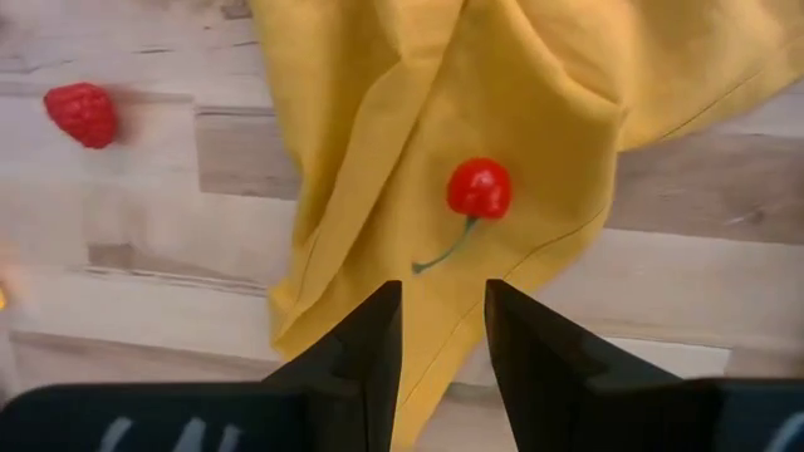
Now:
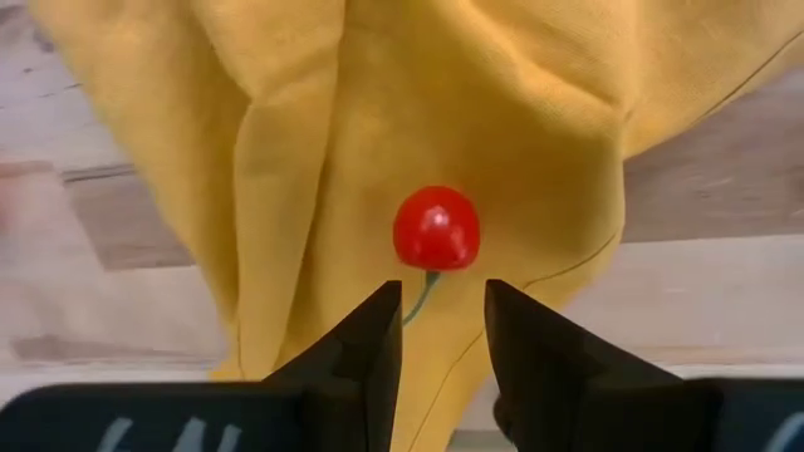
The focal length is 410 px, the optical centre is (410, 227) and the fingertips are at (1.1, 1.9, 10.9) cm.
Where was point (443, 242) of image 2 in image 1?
[485, 196]
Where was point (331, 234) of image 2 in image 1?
[404, 179]
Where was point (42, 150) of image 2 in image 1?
[189, 86]
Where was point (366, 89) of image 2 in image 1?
[449, 85]
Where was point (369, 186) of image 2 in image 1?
[435, 152]
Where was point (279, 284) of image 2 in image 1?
[357, 210]
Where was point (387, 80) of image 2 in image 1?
[463, 80]
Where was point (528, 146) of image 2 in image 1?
[554, 132]
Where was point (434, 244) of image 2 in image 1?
[478, 197]
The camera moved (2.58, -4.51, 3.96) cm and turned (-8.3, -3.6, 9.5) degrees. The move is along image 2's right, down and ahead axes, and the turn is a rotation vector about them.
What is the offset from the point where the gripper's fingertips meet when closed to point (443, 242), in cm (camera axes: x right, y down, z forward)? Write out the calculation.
In image 1: (485, 196)
Lens distortion: small
With the camera's turn undone = (485, 196) rotated by (8.3, 3.6, -9.5) degrees = (503, 120)
Shift in y = 120 - 242 = -122 px
Pixels from centre = 120 - 227 = -107 px
Depth = (focal length · move down - pixels from centre · move ahead) / shift = (410 · (-4.51) - (-107) · 3.96) / (-122) = (-1849.1 - (-423.72)) / (-122) = -1425.38 / (-122) = 11.7 cm
Right of the camera = (x - centre x) · depth / focal length = (443 - 410) · 11.7 / 410 = 0.9 cm
Down from the camera = (y - centre y) · depth / focal length = (242 - 227) · 11.7 / 410 = 0.4 cm
Offset = (right, down, depth) - fingertips = (0.9, 0.4, 11.7) - (1.1, 1.9, 10.9) = (-0.2, -1.5, 0.8) cm
Between the fingers? maybe
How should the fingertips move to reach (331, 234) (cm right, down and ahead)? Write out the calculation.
In image 1: (404, 179)
Lens distortion: small
With the camera's turn undone = (404, 179) rotated by (8.3, 3.6, -9.5) degrees = (417, 117)
Shift in y = 117 - 234 = -117 px
Pixels from centre = 117 - 227 = -110 px
Depth = (focal length · move down - pixels from centre · move ahead) / shift = (410 · (-4.51) - (-110) · 3.96) / (-117) = (-1849.1 - (-435.6)) / (-117) = -1413.5 / (-117) = 12.1 cm
Right of the camera = (x - centre x) · depth / focal length = (331 - 410) · 12.1 / 410 = -2.3 cm
Down from the camera = (y - centre y) · depth / focal length = (234 - 227) · 12.1 / 410 = 0.2 cm
Offset = (right, down, depth) - fingertips = (-2.3, 0.2, 12.1) - (1.1, 1.9, 10.9) = (-3.4, -1.7, 1.2) cm
Between the fingers? no
